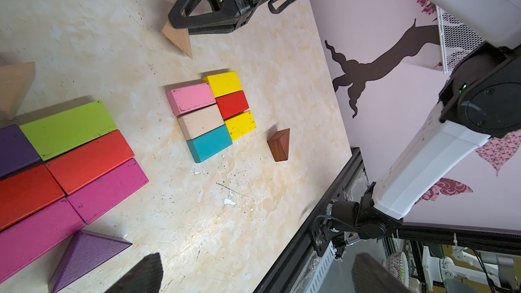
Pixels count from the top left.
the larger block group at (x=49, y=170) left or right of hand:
Left
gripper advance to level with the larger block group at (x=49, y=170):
81 mm
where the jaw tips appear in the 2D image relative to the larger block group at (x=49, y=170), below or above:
Below
